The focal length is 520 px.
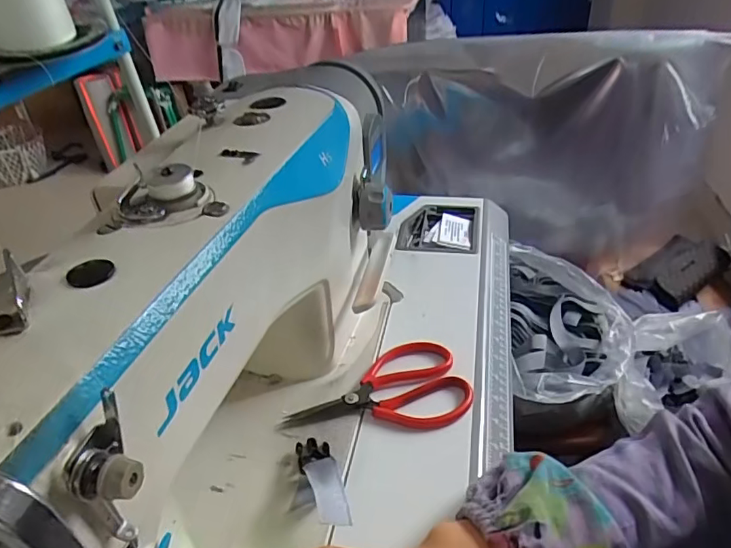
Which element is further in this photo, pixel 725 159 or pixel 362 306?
pixel 725 159

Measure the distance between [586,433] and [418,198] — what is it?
45.3cm

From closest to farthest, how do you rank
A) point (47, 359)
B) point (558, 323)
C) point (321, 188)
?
point (47, 359), point (321, 188), point (558, 323)

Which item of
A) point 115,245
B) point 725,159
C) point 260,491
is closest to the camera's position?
point 115,245

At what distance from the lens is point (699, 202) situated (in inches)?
41.83

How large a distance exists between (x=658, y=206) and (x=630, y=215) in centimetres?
5.3

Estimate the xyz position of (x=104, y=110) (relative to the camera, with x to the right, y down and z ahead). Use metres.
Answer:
(-1.250, -0.783, 2.516)

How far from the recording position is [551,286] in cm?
83.0

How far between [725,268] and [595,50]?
60.8 centimetres

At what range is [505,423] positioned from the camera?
0.452 metres

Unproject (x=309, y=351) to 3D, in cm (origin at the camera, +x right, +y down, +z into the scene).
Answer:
(-5.0, 7.0, 47.0)

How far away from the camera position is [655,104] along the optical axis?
2.891 feet

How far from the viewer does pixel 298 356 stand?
0.471 metres

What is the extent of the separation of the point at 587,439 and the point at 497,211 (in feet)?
1.264

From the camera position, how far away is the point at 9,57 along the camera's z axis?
1.590ft

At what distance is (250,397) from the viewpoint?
0.472m

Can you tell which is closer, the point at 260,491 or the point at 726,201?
the point at 260,491

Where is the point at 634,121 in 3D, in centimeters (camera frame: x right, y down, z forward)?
(46.2, -26.3, 90.1)

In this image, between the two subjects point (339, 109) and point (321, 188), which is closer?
point (321, 188)

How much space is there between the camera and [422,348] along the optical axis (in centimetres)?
50.0

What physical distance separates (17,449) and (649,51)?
97.1 centimetres

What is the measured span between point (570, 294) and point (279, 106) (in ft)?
1.940

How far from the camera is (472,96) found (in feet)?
3.216
